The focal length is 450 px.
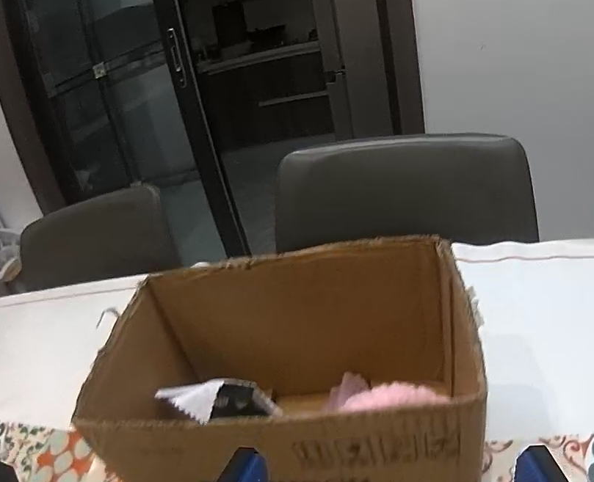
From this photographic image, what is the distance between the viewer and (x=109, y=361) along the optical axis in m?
0.278

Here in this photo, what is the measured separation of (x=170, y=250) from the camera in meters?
0.712

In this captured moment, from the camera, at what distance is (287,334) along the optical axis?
0.356 meters

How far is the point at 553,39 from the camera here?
1.046m

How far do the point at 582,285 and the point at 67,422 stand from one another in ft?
2.013

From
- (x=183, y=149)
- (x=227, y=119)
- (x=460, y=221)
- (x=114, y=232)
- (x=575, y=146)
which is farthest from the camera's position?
(x=227, y=119)

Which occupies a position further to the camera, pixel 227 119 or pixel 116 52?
pixel 227 119

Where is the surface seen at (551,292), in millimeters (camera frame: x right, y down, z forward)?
(275, 48, 435)

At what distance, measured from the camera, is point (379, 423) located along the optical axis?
0.612 ft

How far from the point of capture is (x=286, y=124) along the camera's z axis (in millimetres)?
3394

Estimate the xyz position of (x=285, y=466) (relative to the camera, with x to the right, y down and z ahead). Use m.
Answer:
(-0.009, 0.115, 0.213)

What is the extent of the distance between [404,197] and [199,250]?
1.376 metres

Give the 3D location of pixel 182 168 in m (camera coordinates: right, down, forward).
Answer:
(-0.441, -0.286, 1.688)

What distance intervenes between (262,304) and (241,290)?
0.064 ft

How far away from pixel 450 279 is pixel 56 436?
17.84 inches

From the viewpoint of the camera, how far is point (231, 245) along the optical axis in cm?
178.6

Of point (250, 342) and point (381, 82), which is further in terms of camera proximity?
point (381, 82)

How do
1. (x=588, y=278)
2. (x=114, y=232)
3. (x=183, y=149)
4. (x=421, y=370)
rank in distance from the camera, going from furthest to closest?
(x=183, y=149) → (x=114, y=232) → (x=588, y=278) → (x=421, y=370)

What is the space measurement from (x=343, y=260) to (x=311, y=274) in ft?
0.085

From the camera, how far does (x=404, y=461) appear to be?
0.657 feet

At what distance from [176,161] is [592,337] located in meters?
1.562

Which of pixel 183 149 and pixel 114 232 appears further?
pixel 183 149

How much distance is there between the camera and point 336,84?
1548mm
